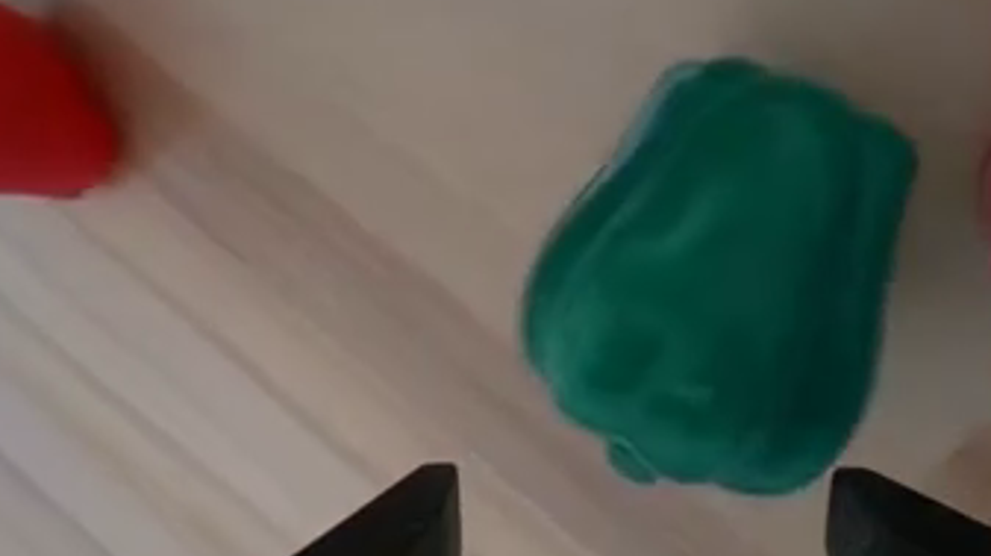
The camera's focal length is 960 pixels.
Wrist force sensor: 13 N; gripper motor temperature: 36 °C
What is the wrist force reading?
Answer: 13 N
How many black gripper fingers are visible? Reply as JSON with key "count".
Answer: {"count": 2}
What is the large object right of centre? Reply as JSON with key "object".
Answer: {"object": "green lumpy object resembling a bell pepper"}
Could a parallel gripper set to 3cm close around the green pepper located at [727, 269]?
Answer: No.
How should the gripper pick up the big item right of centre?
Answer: Centre the jaws over it and close gently on its narrower sides.
